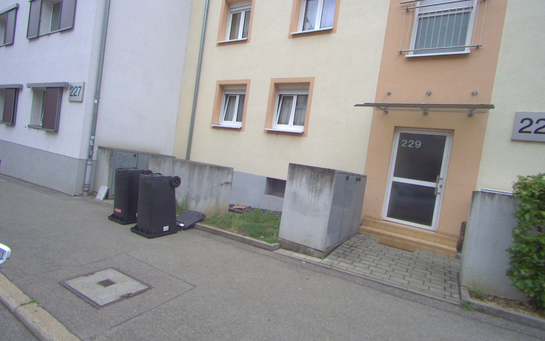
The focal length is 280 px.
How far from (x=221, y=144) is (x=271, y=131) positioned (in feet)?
6.20

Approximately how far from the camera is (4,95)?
1048 cm

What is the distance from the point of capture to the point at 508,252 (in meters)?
3.40

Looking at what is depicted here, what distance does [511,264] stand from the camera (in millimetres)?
3234

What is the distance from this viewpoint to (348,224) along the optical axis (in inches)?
219

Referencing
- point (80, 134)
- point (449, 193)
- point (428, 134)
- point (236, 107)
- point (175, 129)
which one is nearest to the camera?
point (449, 193)

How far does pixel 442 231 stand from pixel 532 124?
2.41m

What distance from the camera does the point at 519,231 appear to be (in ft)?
10.2

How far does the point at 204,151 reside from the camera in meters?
9.30

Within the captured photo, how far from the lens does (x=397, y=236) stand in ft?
19.2

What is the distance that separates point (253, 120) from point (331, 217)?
4780 millimetres

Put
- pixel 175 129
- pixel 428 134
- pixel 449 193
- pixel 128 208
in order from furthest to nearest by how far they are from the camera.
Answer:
pixel 175 129 → pixel 428 134 → pixel 449 193 → pixel 128 208

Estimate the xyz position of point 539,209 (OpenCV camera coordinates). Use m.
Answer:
(3.04, 0.34, 3.21)

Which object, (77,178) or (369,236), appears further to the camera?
(77,178)

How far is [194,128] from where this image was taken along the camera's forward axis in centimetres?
956

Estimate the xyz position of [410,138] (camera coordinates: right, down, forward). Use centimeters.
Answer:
(307, -85, 627)

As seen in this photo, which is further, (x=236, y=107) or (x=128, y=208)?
(x=236, y=107)

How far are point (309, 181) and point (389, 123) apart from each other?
301 cm

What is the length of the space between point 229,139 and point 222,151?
17.4 inches

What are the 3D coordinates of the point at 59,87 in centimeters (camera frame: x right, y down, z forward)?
(-609, -249, 797)

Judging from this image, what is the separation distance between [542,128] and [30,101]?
1367 centimetres

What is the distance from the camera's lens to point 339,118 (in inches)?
274

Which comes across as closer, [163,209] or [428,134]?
[163,209]
